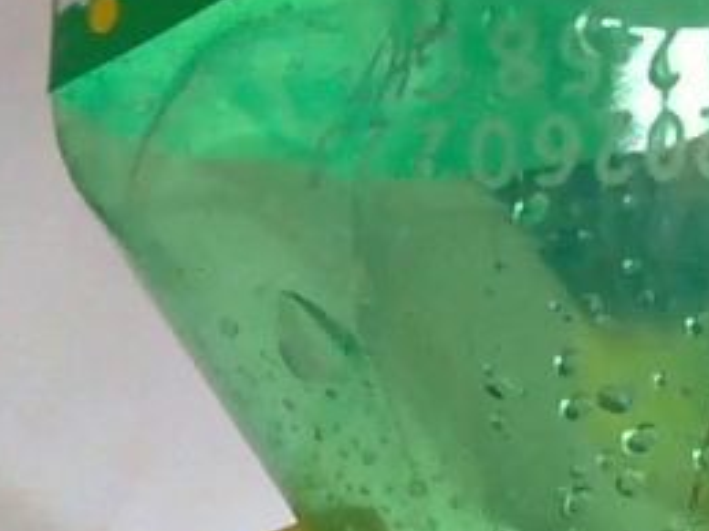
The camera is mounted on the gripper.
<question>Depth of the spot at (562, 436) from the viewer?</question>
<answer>about 6.4 cm</answer>
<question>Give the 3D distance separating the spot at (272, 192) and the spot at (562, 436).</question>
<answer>about 2.2 cm</answer>
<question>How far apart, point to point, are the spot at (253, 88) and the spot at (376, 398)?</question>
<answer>about 1.9 cm</answer>
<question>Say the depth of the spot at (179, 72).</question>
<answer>about 6.4 cm</answer>
